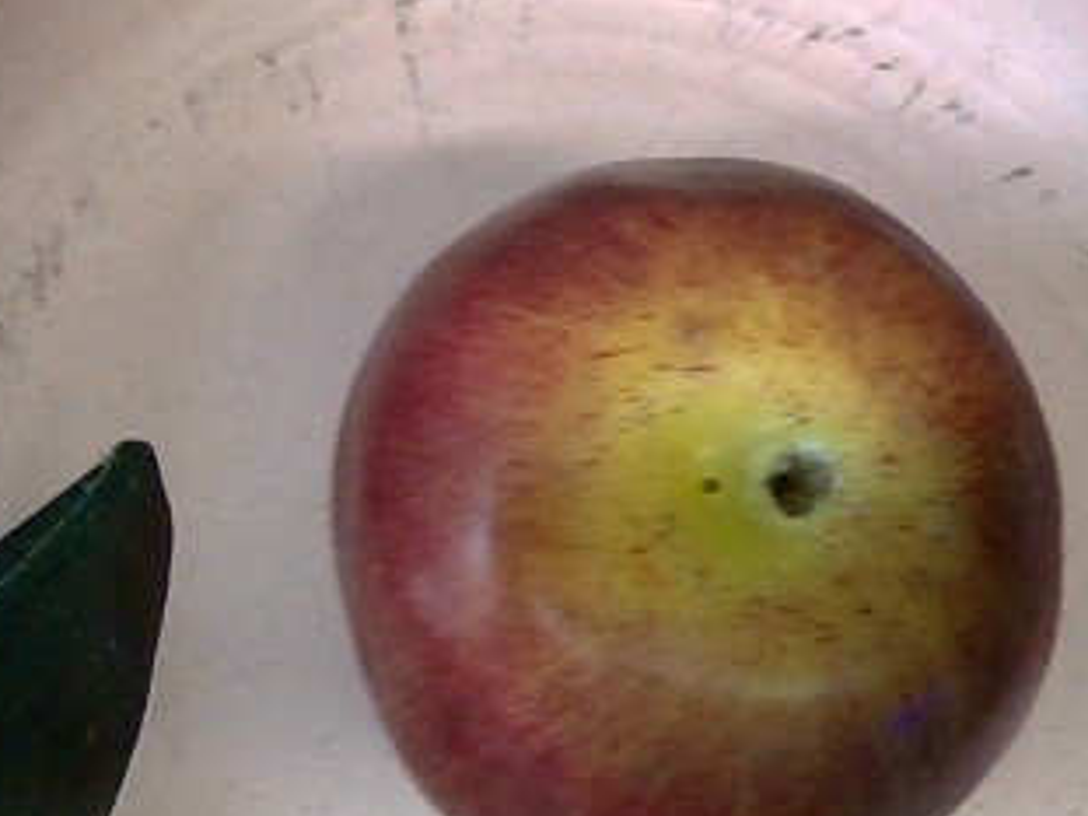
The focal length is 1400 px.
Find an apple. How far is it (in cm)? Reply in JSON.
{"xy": [697, 471], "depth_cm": 12.5}
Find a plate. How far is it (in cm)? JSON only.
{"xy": [138, 204], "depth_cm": 20.5}
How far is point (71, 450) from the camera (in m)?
0.187
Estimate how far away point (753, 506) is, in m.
0.124
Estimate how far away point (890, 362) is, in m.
0.129
